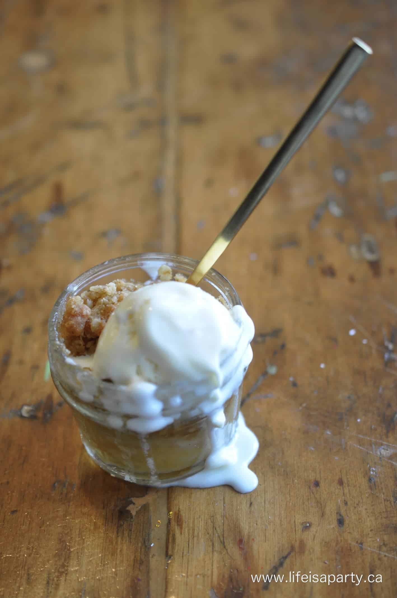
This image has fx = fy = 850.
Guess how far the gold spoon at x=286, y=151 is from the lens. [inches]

About 12.0 inches.

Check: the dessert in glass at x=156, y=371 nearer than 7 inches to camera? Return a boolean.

False

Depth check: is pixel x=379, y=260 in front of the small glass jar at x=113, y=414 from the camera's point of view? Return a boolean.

False

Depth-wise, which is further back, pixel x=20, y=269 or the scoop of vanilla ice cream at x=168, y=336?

Pixel x=20, y=269.

